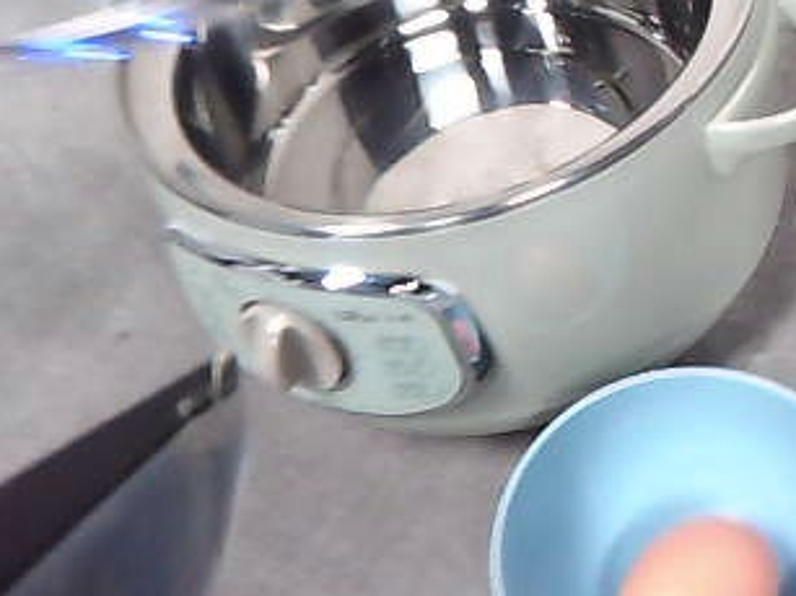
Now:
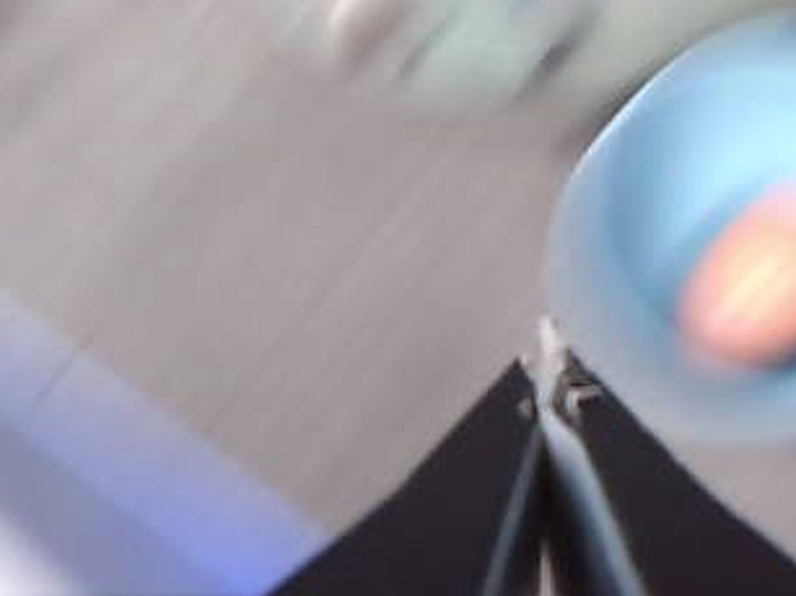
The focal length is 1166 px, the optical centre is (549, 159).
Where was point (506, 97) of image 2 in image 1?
[427, 417]
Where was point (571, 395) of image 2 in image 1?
on the gripper
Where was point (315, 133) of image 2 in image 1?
hidden
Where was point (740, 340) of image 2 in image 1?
out of view
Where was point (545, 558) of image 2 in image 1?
on the gripper
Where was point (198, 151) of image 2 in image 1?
hidden
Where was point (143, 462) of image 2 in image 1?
out of view
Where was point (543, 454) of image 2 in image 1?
on the gripper
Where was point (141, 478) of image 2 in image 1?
out of view
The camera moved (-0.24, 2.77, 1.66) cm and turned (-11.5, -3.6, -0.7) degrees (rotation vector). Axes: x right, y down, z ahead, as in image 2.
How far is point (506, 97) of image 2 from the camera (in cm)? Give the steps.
Same point in image 1: (427, 417)
Lens distortion: small
Corrected for the turn = (427, 417) rotated by (11.5, 3.6, 0.7) degrees = (501, 177)
Disparity in y = 177 - 97 = 80 px
Pixels from centre = 177 - 159 = 18 px
Depth = (focal length · move down - pixels from centre · move ahead) / disparity = (1166 · 2.77 - 18 · 1.66) / 80 = (3229.82 - 29.88) / 80 = 3199.94 / 80 = 40.0 cm
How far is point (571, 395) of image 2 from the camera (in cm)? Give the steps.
Same point in image 1: it moves with the camera, so can't triangulate
Depth ≈ 11.8 cm
